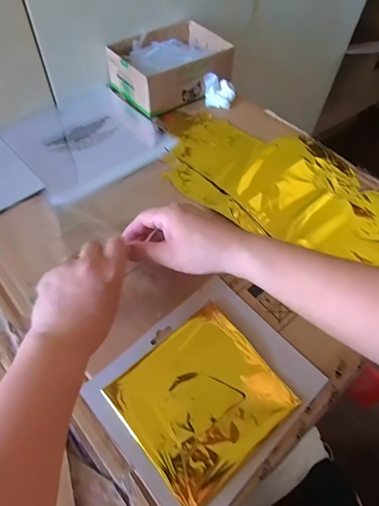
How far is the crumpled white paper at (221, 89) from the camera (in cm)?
59.5
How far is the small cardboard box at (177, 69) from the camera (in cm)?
60.7
